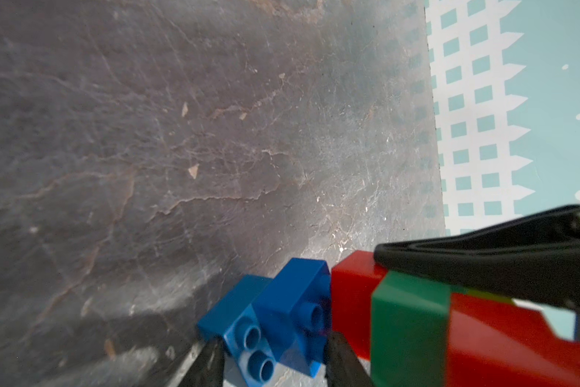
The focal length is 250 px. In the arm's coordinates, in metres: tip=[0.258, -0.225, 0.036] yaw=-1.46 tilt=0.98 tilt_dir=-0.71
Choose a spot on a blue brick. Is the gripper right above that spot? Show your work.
Blue brick: at (292, 306)
Where the gripper would land: (255, 344)
Error right in the image ≈ 0.005 m
Error up in the image ≈ 0.016 m
Image right, in the arm's axes = (cos(yaw), sin(yaw)) = (cos(-1.46), sin(-1.46)) = (0.111, -0.994)
Image up, in the arm's axes = (-sin(yaw), cos(yaw)) = (0.994, 0.111)
Move = error right · image right + error up · image up = 0.005 · (0.111, -0.994) + 0.016 · (0.994, 0.111) = (0.016, -0.003) m
Target = tip + move = (0.258, -0.225) + (0.016, -0.003) = (0.274, -0.228) m
Distance to move = √(0.016² + (-0.003)²) = 0.016 m
Lined up (within 0.02 m)? 0.016 < 0.02, so yes
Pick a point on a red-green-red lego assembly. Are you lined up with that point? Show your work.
Red-green-red lego assembly: at (358, 274)
Where the gripper would land: (255, 344)
Error right in the image ≈ 0.019 m
Error up in the image ≈ 0.027 m
Image right, in the arm's axes = (cos(yaw), sin(yaw)) = (cos(-1.46), sin(-1.46)) = (0.111, -0.994)
Image up, in the arm's axes = (-sin(yaw), cos(yaw)) = (0.994, 0.111)
Move = error right · image right + error up · image up = 0.019 · (0.111, -0.994) + 0.027 · (0.994, 0.111) = (0.029, -0.016) m
Target = tip + move = (0.258, -0.225) + (0.029, -0.016) = (0.287, -0.241) m
Distance to move = √(0.029² + (-0.016)²) = 0.033 m
Lined up (within 0.02 m)? 0.033 ≥ 0.02, so no
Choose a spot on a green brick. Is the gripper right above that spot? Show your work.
Green brick: at (409, 300)
Where the gripper would land: (255, 344)
Error right in the image ≈ 0.010 m
Error up in the image ≈ 0.021 m
Image right, in the arm's axes = (cos(yaw), sin(yaw)) = (cos(-1.46), sin(-1.46)) = (0.111, -0.994)
Image up, in the arm's axes = (-sin(yaw), cos(yaw)) = (0.994, 0.111)
Move = error right · image right + error up · image up = 0.010 · (0.111, -0.994) + 0.021 · (0.994, 0.111) = (0.022, -0.008) m
Target = tip + move = (0.258, -0.225) + (0.022, -0.008) = (0.280, -0.233) m
Distance to move = √(0.022² + (-0.008)²) = 0.023 m
Lined up (within 0.02 m)? 0.023 ≥ 0.02, so no
